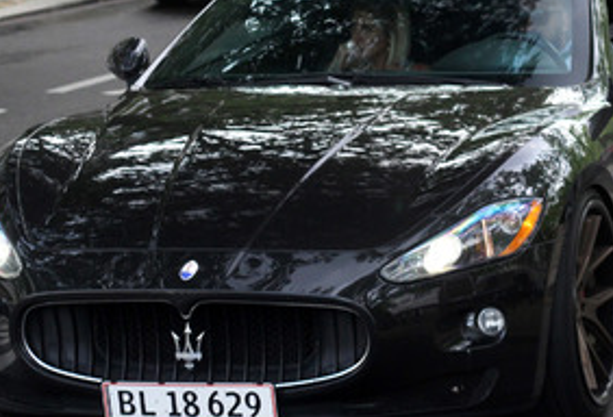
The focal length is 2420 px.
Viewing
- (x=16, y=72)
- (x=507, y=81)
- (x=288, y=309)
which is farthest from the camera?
(x=16, y=72)

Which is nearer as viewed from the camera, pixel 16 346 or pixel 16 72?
pixel 16 346

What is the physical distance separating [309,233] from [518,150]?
75 cm

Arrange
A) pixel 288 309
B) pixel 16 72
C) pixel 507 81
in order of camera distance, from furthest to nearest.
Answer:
pixel 16 72 → pixel 507 81 → pixel 288 309

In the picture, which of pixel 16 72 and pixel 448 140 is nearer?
pixel 448 140

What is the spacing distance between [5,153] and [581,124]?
5.86 feet

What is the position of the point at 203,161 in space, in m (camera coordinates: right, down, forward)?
(-0.30, -0.14, 7.16)

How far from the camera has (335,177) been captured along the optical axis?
6952 millimetres

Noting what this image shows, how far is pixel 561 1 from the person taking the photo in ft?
26.4

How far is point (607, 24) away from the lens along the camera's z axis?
26.6ft

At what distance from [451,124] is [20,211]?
4.31 ft

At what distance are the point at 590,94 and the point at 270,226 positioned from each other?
143cm

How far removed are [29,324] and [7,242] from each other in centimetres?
27

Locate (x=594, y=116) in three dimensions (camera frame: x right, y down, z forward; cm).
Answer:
(89, -29, 750)

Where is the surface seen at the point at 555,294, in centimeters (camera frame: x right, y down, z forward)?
(70, 24, 684)

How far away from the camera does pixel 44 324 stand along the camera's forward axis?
6815 mm

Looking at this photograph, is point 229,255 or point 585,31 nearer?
point 229,255

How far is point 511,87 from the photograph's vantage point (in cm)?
774

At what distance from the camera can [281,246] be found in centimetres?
664

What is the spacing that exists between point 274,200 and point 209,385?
59 cm

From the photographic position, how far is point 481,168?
6.94 m

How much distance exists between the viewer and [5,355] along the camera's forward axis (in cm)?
684

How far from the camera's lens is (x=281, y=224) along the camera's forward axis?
265 inches
